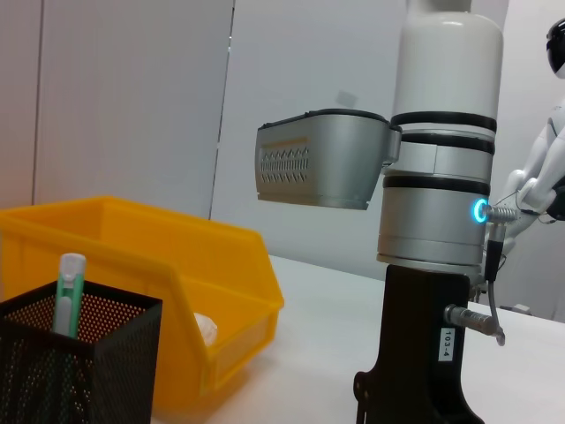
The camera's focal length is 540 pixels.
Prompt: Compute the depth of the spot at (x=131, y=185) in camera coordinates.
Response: 66.2 cm or so.

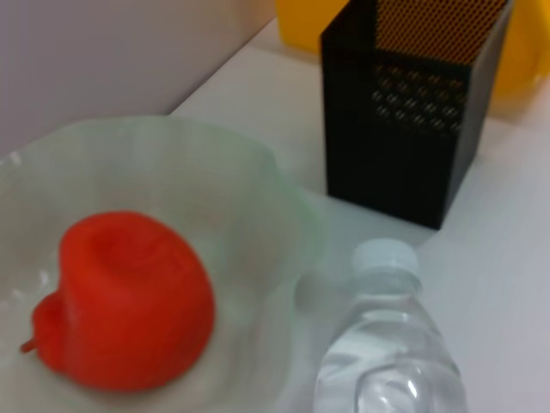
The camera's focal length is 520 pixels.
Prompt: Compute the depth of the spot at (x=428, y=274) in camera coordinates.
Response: 27.7 cm or so.

